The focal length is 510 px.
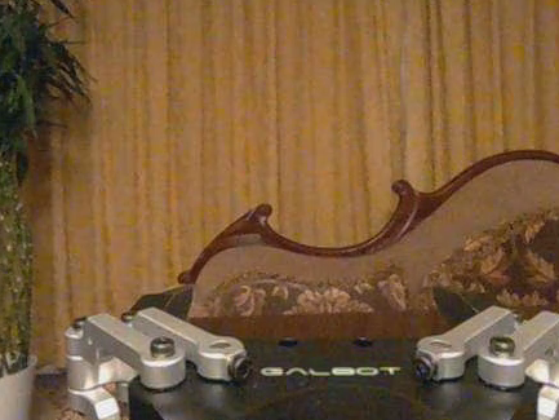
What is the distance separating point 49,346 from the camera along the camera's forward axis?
8.497 ft

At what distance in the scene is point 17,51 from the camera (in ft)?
5.90

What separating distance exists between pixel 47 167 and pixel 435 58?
2.00 meters

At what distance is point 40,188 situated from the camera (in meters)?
2.50

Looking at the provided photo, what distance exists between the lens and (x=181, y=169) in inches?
99.86

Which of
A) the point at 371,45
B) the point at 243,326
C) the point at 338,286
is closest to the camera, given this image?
the point at 243,326

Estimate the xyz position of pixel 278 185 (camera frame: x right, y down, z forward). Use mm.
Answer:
(-6, -126, 2547)

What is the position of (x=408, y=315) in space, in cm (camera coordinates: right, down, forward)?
(20.9, 17.1, 83.2)

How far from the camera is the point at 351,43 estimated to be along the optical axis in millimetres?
2471

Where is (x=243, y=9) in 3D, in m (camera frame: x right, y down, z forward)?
(-0.179, -0.991, 2.452)

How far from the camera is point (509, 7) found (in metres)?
2.49

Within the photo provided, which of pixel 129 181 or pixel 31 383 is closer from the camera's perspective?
pixel 31 383

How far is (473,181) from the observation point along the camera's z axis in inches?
79.53

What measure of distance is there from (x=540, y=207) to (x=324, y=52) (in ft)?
4.02

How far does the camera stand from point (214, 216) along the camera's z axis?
2567 mm

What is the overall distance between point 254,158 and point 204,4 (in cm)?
79.8

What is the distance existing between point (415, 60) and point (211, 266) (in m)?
1.44

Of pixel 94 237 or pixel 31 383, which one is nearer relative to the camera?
pixel 31 383

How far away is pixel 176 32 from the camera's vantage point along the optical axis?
8.064 ft

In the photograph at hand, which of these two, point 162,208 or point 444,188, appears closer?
point 444,188

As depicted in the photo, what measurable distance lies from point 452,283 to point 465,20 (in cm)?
146.4

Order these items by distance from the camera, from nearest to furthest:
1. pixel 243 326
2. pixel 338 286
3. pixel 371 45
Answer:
pixel 243 326 < pixel 338 286 < pixel 371 45

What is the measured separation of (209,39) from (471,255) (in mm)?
1580
